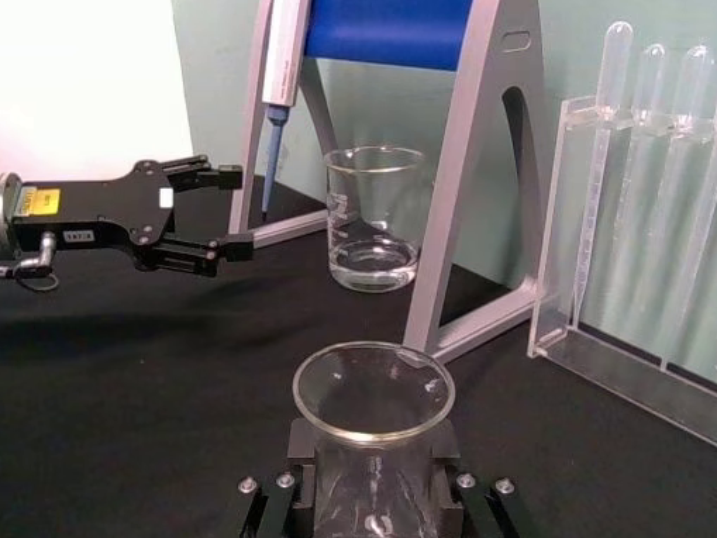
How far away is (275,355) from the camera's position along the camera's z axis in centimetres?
41.8

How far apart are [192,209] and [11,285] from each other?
24.0cm

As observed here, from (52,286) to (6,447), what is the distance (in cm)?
10.4

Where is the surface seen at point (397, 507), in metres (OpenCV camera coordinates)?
(0.010, 0.061, 0.142)

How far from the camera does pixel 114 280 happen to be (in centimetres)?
53.0

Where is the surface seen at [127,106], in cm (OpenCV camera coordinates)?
(-41.0, -28.9, 96.7)

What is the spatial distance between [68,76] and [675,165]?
911 millimetres

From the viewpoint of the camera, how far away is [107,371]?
404 millimetres

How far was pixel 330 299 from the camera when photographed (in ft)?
1.63

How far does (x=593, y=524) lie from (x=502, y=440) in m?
0.07

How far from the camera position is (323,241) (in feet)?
2.02

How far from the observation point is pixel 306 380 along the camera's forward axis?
0.16 m

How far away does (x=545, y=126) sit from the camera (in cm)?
39.4

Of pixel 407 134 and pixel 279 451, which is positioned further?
pixel 407 134

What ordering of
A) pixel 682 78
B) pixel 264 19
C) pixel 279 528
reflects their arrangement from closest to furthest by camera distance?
pixel 279 528
pixel 682 78
pixel 264 19

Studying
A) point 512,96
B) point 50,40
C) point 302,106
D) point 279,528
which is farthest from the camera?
point 50,40

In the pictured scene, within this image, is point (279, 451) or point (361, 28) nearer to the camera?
point (279, 451)

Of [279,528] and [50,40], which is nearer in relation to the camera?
[279,528]

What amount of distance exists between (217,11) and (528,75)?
616 millimetres

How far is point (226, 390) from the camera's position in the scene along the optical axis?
1.254 ft

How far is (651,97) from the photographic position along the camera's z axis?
0.32 meters

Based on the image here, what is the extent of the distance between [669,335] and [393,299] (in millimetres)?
215

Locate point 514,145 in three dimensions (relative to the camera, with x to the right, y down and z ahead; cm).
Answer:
(11.4, -9.0, 40.5)
